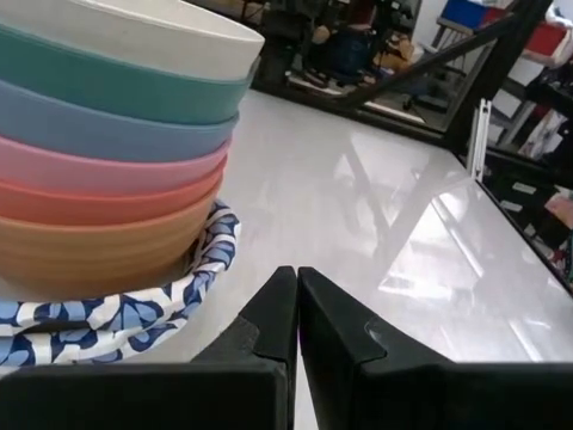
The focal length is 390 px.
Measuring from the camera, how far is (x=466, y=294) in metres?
0.380

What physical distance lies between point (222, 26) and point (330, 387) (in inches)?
8.37

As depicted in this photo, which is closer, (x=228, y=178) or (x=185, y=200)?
(x=185, y=200)

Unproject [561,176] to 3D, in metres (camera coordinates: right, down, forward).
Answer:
(0.569, -0.080, 0.836)

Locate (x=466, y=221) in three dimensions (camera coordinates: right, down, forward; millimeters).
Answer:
(237, 9, 529)

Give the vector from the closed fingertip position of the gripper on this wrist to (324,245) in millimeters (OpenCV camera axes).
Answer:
(32, 9, 259)

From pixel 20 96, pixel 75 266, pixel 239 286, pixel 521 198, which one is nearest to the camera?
pixel 20 96

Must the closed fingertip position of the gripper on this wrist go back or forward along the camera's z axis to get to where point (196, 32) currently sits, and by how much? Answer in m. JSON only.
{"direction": "forward", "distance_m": 0.028}

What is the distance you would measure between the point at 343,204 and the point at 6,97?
1.200ft

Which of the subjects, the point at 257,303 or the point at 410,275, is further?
the point at 410,275

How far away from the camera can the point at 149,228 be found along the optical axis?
7.03 inches

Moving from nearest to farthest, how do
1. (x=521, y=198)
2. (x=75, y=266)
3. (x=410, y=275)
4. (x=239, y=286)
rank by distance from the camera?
(x=75, y=266) < (x=239, y=286) < (x=410, y=275) < (x=521, y=198)

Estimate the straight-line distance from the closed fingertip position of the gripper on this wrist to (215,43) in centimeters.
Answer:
9.8

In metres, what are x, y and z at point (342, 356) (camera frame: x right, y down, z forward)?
(0.009, 0.024, 0.065)

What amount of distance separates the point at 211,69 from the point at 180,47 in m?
0.019

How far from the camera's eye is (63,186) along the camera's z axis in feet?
0.485

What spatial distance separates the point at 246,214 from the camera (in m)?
0.371

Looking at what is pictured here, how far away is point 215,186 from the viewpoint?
22.4 centimetres

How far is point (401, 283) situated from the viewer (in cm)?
35.7

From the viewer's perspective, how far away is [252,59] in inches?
6.88

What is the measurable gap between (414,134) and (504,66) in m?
0.189

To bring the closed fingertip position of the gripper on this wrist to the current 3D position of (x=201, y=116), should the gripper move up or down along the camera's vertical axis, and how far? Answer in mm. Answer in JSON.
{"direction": "up", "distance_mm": 63}

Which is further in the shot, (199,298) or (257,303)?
(199,298)

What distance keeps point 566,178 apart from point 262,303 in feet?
3.160

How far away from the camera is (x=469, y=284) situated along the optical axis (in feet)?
1.303

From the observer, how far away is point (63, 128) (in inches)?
5.33

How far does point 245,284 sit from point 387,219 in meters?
0.233
